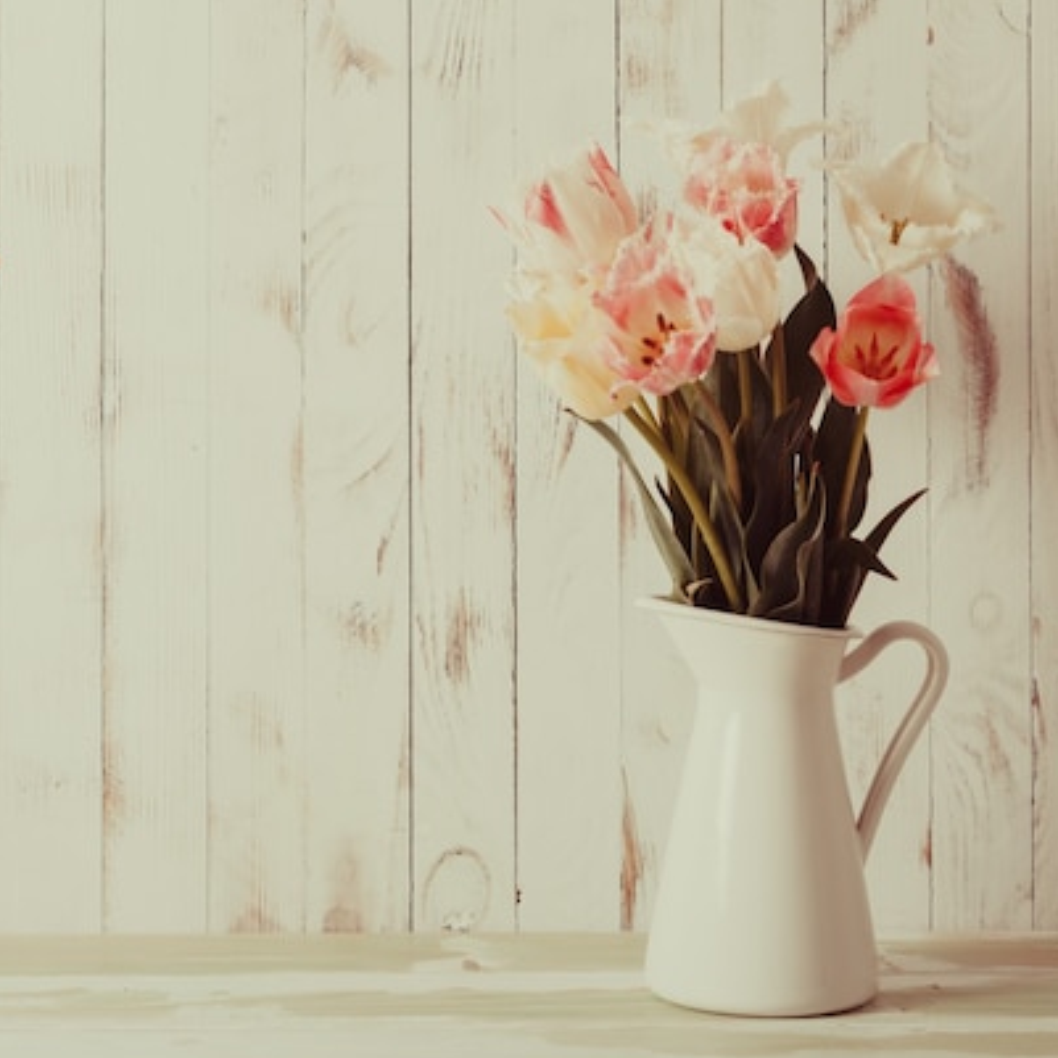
Looking through the camera, the vase @ [774, 816] is about 1.81 m away.
The bouquet of tulips @ [734, 349] has a depth from the camera of 1.78 m.
From the lens, the pitcher handle @ [911, 713] is about 1.89 m away.
The green stem @ [692, 505] has a depth from the camera of 1.82 m.
